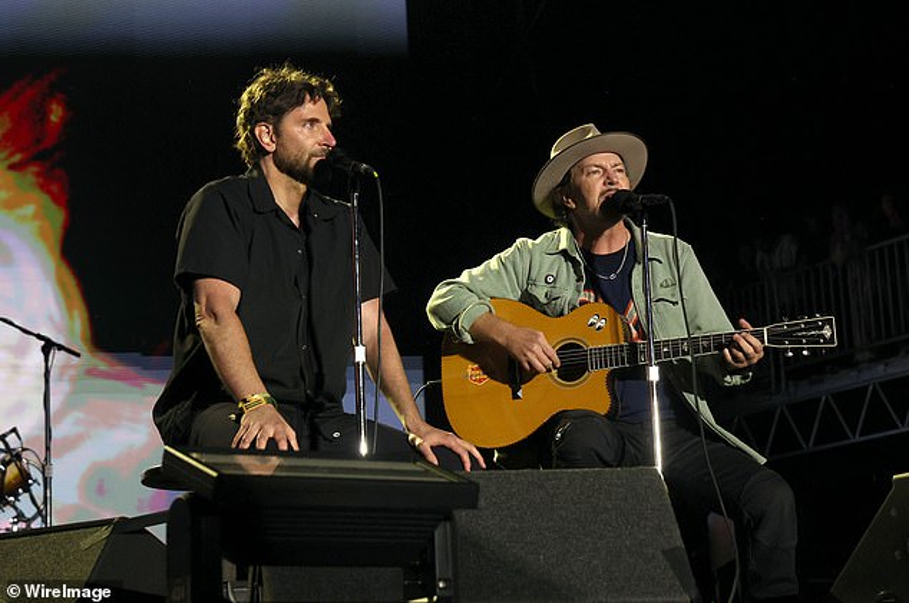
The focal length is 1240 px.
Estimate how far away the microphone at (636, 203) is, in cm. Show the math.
Edges: (605, 199), (667, 205)
True size across the line of sight ≈ 21.3 cm
Apparent size = √((667 - 605)² + (205 - 199)²) = 62 px
Depth = focal length · true size / apparent size = 1240 · 21.3 / 62 = 426.0 cm
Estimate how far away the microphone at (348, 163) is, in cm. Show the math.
Edges: (329, 151), (377, 178)
True size across the line of sight ≈ 16.4 cm
Apparent size = √((377 - 329)² + (178 - 151)²) = 55 px
Depth = focal length · true size / apparent size = 1240 · 16.4 / 55 = 369.7 cm
